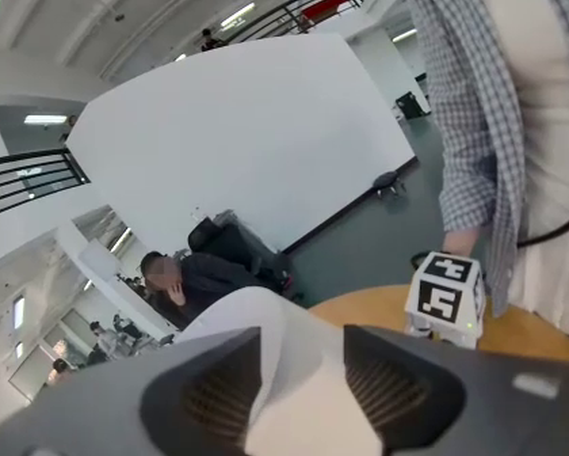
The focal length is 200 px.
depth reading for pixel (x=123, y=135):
6.7ft
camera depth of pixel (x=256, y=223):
8.3ft
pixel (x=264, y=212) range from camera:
8.1ft
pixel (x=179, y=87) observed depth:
6.4ft
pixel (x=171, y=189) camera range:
7.7ft
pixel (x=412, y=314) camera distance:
0.7ft
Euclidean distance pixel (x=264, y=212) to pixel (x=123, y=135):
6.8ft
